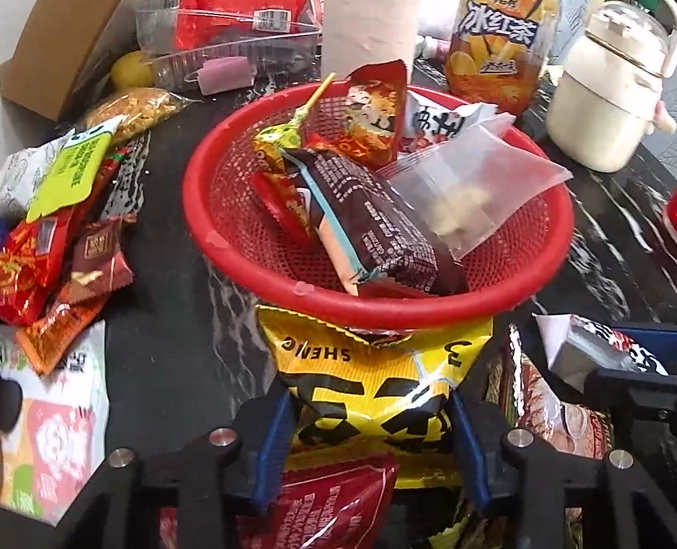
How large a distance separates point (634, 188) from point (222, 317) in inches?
15.01

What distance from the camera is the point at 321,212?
0.421ft

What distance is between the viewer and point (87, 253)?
167 mm

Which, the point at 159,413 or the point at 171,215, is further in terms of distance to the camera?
the point at 171,215

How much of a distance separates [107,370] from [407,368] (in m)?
0.144

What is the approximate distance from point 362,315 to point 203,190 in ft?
0.281

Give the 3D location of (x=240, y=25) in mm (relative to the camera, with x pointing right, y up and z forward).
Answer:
(-106, 255, 291)

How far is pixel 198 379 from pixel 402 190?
0.130 m

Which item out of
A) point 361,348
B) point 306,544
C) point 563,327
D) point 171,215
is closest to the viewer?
point 306,544

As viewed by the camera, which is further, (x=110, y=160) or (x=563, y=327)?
(x=110, y=160)

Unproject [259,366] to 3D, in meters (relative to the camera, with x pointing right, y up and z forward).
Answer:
(-0.036, -0.041, 0.153)

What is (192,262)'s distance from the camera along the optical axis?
187 millimetres

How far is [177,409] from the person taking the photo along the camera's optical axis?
138 millimetres

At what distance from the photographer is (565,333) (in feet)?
0.398

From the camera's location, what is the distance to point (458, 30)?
0.268 meters

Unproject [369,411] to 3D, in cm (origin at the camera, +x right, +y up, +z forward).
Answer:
(0.8, -3.7, 9.1)

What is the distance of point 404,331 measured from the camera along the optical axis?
0.336ft

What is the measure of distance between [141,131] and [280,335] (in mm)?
274

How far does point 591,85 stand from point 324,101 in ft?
0.719

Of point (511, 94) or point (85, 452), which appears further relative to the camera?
point (511, 94)

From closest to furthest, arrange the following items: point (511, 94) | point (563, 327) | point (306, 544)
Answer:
point (306, 544) < point (563, 327) < point (511, 94)

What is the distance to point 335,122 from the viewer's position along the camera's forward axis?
0.197m

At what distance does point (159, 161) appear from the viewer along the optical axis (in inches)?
9.67
